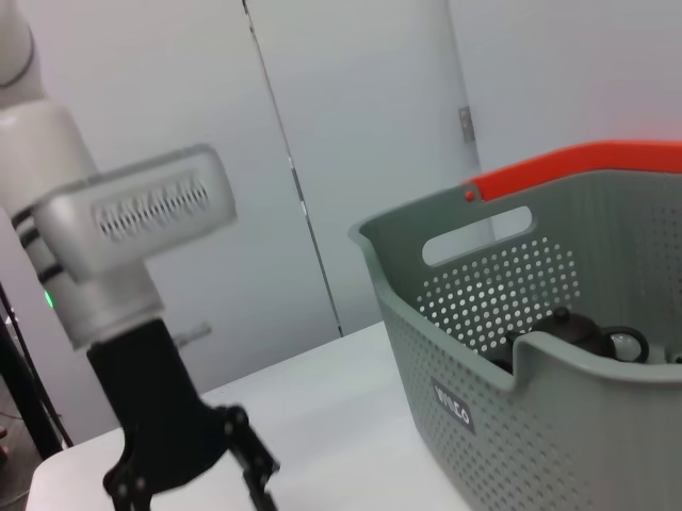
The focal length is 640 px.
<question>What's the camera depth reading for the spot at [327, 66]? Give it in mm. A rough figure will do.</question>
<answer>about 813 mm</answer>
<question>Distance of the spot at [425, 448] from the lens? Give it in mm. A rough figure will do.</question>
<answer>about 551 mm</answer>
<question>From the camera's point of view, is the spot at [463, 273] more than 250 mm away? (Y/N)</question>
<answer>Y</answer>
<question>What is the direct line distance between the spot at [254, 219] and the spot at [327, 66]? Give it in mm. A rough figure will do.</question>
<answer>about 216 mm</answer>
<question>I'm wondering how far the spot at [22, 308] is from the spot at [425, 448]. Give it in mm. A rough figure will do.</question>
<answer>about 552 mm</answer>
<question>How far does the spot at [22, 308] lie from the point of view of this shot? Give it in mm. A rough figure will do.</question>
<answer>about 817 mm</answer>
